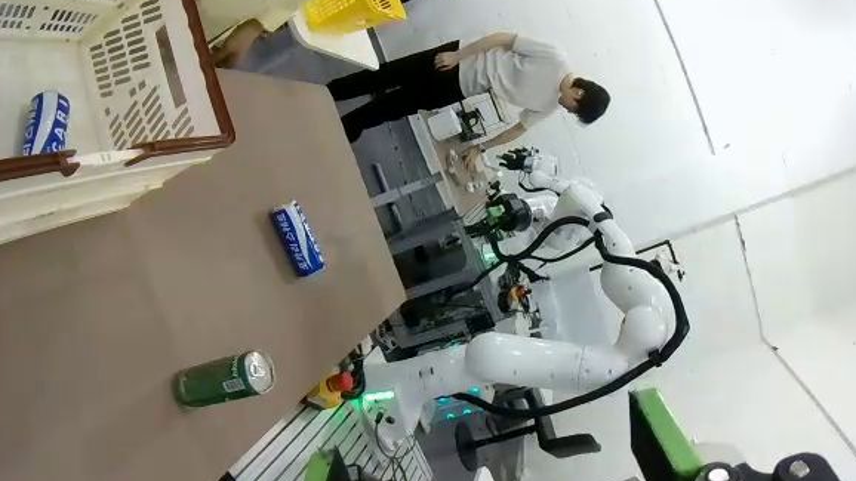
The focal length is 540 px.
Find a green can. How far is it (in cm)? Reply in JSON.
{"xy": [236, 378], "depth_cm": 61.3}
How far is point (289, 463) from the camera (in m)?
0.894
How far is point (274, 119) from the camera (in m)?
1.119
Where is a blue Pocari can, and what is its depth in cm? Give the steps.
Location: (289, 219)
Endpoints: (283, 206), (312, 272)
Size in pixels = √((312 - 283)² + (272 - 206)²) = 72 px
Actual size ≈ 14.8 cm
Depth = focal length × actual size / size in pixels = 540 × 14.8 / 72 = 111.0 cm
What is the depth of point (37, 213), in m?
0.414
